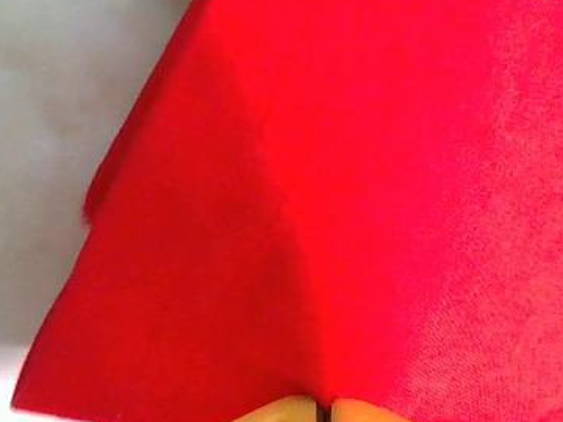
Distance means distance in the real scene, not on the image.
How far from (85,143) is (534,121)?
0.286 feet

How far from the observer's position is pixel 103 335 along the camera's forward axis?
10.5 centimetres

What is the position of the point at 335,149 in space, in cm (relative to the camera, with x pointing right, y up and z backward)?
(1.0, 1.1, -11.1)

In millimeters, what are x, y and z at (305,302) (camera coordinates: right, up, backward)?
(5, -17, -113)

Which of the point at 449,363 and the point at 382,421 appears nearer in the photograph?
the point at 382,421

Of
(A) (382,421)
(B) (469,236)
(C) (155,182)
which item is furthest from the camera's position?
(B) (469,236)

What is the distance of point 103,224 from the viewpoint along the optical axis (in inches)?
4.01

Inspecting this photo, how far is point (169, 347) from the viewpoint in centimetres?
10.8

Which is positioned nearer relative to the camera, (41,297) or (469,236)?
(41,297)

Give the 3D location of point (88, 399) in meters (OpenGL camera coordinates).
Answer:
(-0.033, -0.032, -0.106)

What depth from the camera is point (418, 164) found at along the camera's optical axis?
0.12 m

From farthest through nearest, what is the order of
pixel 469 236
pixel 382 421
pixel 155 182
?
1. pixel 469 236
2. pixel 155 182
3. pixel 382 421

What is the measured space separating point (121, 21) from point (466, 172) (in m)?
0.07

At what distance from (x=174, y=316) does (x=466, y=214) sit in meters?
0.06

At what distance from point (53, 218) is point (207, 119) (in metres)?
0.03

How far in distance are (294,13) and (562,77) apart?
0.06m

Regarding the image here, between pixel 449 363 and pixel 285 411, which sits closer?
pixel 285 411

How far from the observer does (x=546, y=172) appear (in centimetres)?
12.8

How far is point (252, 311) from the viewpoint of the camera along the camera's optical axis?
11.1cm

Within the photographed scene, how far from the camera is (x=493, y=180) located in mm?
123

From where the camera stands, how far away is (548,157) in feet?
0.42

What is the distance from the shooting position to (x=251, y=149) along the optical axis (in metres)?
0.11

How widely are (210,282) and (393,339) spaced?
0.127ft
